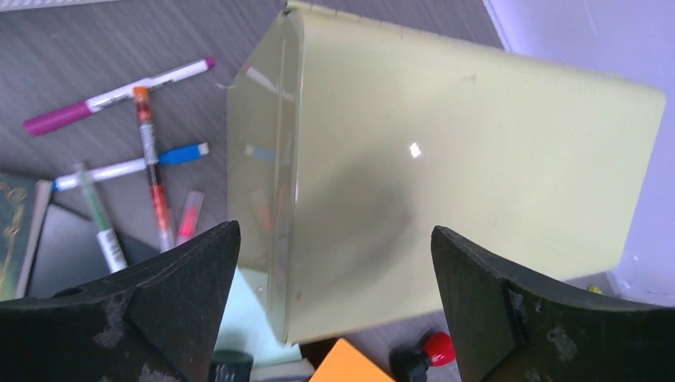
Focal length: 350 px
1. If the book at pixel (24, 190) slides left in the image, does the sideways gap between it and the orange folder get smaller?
no
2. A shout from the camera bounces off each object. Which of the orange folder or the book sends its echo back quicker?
the book
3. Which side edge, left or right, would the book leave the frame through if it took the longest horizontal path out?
right
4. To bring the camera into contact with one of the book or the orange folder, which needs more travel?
the orange folder
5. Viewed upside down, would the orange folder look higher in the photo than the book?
yes
